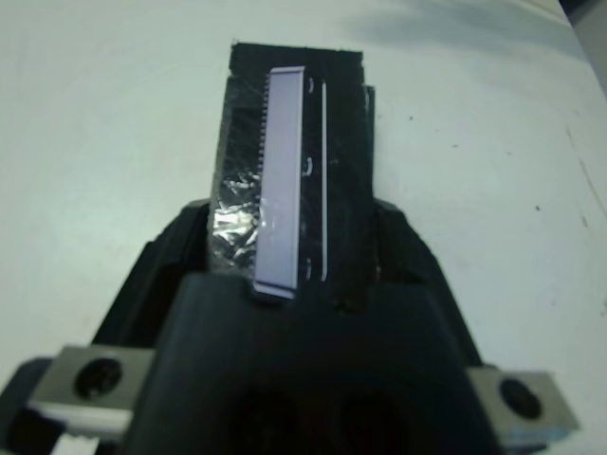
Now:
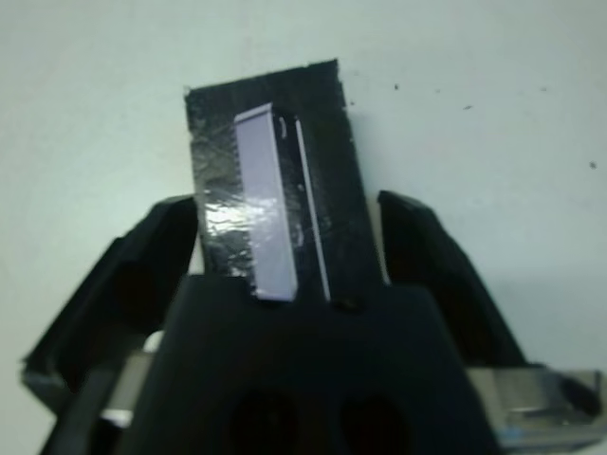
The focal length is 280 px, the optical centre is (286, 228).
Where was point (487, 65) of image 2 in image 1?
[471, 130]
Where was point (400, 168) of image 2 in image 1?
[402, 169]
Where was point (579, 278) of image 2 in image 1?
[521, 282]
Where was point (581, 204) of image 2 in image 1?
[527, 232]
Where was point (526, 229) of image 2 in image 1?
[484, 236]
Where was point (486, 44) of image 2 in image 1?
[472, 118]
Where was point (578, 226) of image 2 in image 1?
[523, 246]
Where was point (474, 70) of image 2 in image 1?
[462, 130]
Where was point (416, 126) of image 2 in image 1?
[418, 148]
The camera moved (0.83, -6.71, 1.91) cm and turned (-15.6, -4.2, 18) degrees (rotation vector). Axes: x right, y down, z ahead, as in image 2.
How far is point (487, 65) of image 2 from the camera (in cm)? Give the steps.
Match in image 1: (471, 130)
Lens distortion: small
Without the rotation = (471, 130) rotated by (15.6, 4.2, -18) degrees = (478, -50)
Parallax in y = -50 - 65 = -115 px
Pixels from centre = -50 - 228 = -278 px
Depth = (focal length * move down - pixels from centre * move ahead) / parallax = (280 * (-6.71) - (-278) * 1.91) / (-115) = (-1878.8 - (-530.98)) / (-115) = -1347.82 / (-115) = 11.7 cm
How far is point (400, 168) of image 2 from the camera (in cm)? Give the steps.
Match in image 1: (402, 169)
Lens distortion: small
Without the rotation = (402, 169) rotated by (15.6, 4.2, -18) degrees = (402, 36)
Parallax in y = 36 - 168 = -132 px
Pixels from centre = 36 - 228 = -192 px
Depth = (focal length * move down - pixels from centre * move ahead) / parallax = (280 * (-6.71) - (-192) * 1.91) / (-132) = (-1878.8 - (-366.72)) / (-132) = -1512.08 / (-132) = 11.5 cm
